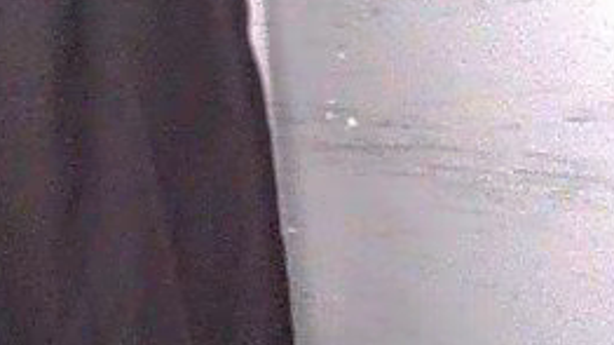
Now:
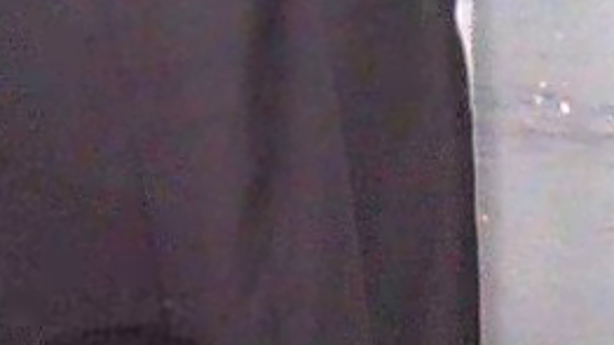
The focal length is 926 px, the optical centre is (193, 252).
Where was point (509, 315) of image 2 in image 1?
[319, 321]
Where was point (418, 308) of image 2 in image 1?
[233, 319]
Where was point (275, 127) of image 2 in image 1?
[85, 150]
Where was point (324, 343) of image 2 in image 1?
out of view
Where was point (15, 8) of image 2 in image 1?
out of view
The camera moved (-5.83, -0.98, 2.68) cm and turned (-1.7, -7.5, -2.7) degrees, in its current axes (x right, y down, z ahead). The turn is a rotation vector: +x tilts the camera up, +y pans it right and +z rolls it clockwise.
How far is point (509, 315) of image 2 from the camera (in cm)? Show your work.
Match in image 1: (319, 321)
Lens distortion: small
Without the rotation = (319, 321) rotated by (1.7, 7.5, 2.7) degrees = (442, 304)
Disparity in x = 442 − 509 = -67 px
Pixels from centre = 442 − 193 = 249 px
Depth = (focal length × move right − pixels from centre × move ahead) ÷ disparity = (926 × (-5.83) − 249 × 2.68) ÷ (-67) = (-5398.58 − 667.32) ÷ (-67) = -6065.9 ÷ (-67) = 90.5 cm
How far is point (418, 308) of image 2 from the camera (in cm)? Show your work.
Match in image 1: (233, 319)
Lens distortion: small
Without the rotation = (233, 319) rotated by (1.7, 7.5, 2.7) degrees = (353, 297)
Disparity in x = 353 − 418 = -65 px
Pixels from centre = 353 − 193 = 160 px
Depth = (focal length × move right − pixels from centre × move ahead) ÷ disparity = (926 × (-5.83) − 160 × 2.68) ÷ (-65) = (-5398.58 − 428.8) ÷ (-65) = -5827.38 ÷ (-65) = 89.7 cm
